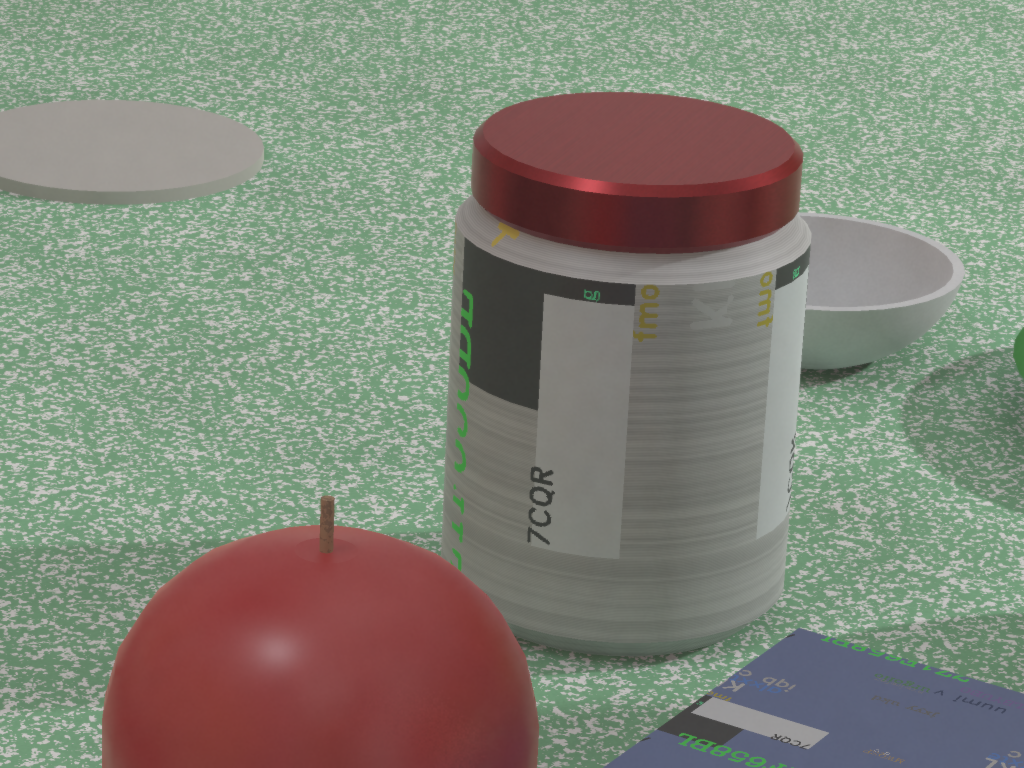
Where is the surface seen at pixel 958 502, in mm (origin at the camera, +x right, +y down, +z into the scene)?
(108, 29, 883)

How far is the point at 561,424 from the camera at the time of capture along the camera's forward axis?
2.527 ft

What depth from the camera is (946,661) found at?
0.80 m

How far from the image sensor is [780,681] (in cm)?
70.7

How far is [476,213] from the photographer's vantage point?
783 mm

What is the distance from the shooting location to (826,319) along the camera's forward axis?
0.94m

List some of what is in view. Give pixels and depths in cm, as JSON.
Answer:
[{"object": "coaster", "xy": [123, 152], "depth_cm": 109.9}]

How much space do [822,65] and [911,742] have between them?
0.58 meters

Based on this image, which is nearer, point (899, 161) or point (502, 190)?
point (502, 190)

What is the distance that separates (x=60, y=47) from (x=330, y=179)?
16.1 cm

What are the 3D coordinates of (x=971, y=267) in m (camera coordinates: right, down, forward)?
(0.131, -0.033, 1.047)

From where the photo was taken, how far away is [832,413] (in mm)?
935

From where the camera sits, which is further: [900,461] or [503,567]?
[900,461]

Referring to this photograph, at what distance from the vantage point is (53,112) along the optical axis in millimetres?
1133

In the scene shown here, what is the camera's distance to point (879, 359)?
973 mm

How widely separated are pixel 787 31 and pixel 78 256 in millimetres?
346

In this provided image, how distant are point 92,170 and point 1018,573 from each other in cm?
35.4

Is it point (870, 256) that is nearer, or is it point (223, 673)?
point (223, 673)
